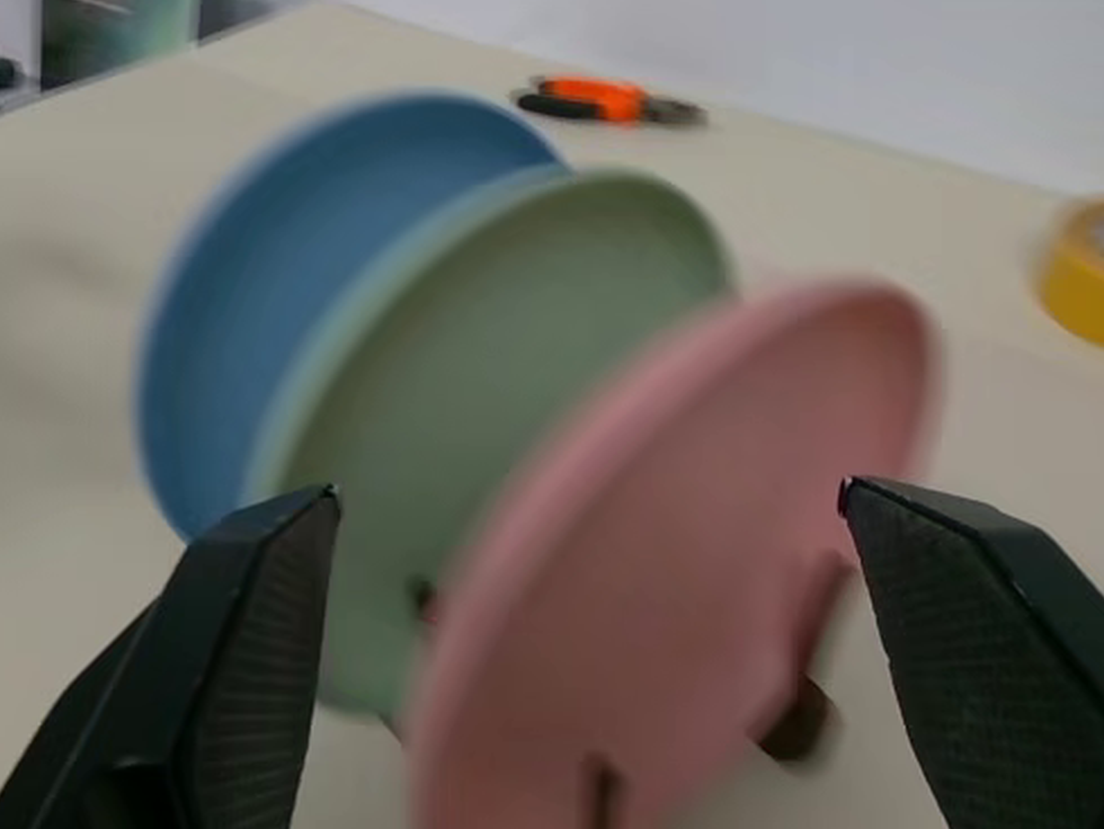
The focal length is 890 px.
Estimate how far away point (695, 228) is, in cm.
25.5
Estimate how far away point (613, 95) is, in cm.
68.4
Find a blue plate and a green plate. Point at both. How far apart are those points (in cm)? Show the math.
Blue plate: pixel (300, 221), depth: about 25.7 cm
Green plate: pixel (526, 291), depth: about 22.1 cm
Gap across the image: about 6.9 cm
Depth gap = 25.7 - 22.1 = 3.6 cm
Total distance = sqrt(gap across the image^2 + depth gap^2) = sqrt(6.9^2 + 3.6^2) = 7.8 cm
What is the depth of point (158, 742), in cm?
6.0
